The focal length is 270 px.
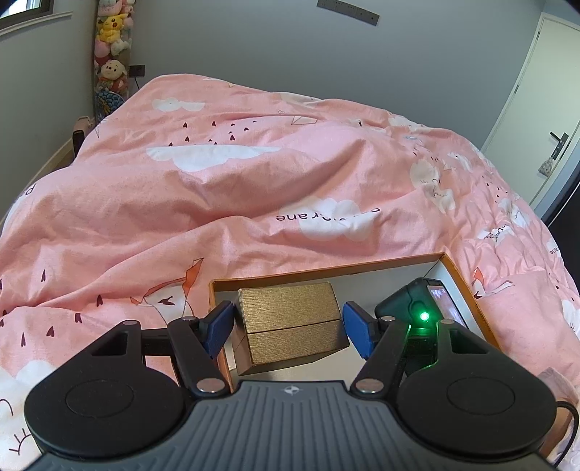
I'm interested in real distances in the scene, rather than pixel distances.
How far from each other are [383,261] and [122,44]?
1.919 metres

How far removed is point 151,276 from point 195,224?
105mm

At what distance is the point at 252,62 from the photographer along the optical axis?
151.6cm

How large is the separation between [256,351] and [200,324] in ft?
0.114

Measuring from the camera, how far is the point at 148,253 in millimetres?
289

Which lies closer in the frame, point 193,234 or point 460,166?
point 193,234

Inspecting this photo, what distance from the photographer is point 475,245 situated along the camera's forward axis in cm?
53.5

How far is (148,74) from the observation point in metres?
1.445

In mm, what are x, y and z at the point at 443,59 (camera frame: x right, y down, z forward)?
(1176, -1421, 1482)

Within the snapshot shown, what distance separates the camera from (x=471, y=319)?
0.283 m

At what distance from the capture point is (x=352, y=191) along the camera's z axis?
18.14 inches

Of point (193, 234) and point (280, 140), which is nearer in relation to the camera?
point (193, 234)

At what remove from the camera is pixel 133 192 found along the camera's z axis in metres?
0.303

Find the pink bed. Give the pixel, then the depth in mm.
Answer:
(217, 180), 363 mm

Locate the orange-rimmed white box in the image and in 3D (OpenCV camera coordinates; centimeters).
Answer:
[328,272], at (3.7, 2.9, 26.8)

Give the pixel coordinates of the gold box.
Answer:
[290,322]

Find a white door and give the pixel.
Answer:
(536,90)

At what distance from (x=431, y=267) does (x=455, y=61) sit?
2.155 meters

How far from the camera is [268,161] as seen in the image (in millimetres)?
405

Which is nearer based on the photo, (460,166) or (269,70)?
(460,166)

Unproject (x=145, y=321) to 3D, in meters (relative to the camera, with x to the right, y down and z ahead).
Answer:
(-0.149, 0.080, 0.241)
